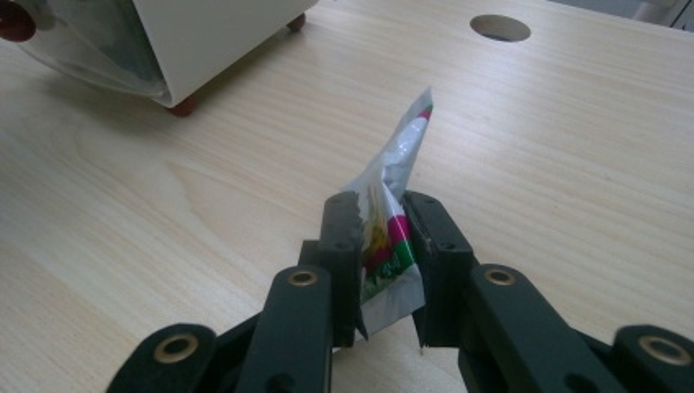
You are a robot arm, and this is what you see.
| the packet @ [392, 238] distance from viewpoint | 8.7 cm. |
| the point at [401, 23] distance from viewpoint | 29.4 cm. |
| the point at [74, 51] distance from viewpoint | 17.5 cm. |
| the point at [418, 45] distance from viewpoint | 27.1 cm. |
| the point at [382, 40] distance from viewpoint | 27.4 cm. |
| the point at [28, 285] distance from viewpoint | 14.1 cm. |
